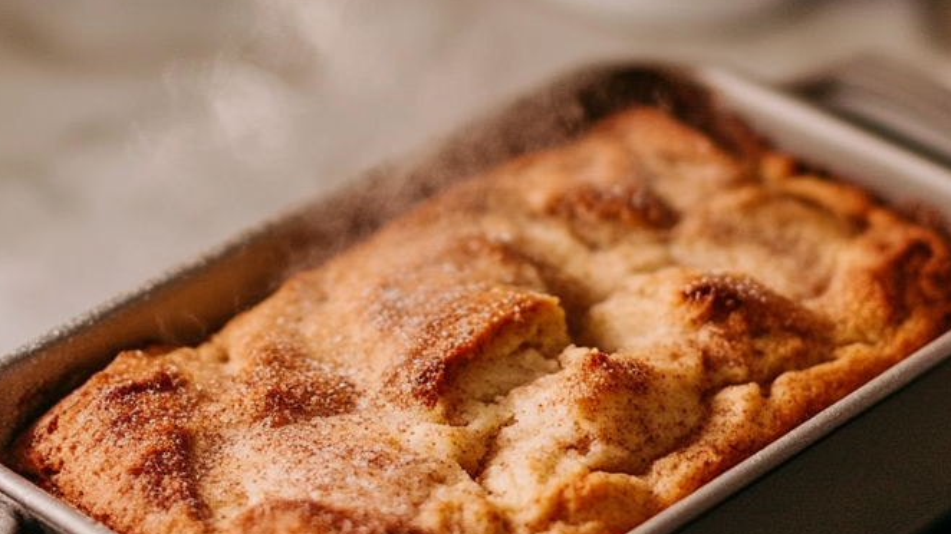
Along the viewing direction, how far away is the baked loaf in pan seen at (502, 376)?
(a) 0.47 m (b) 0.27 m (c) 0.80 m (d) 1.38 m
c
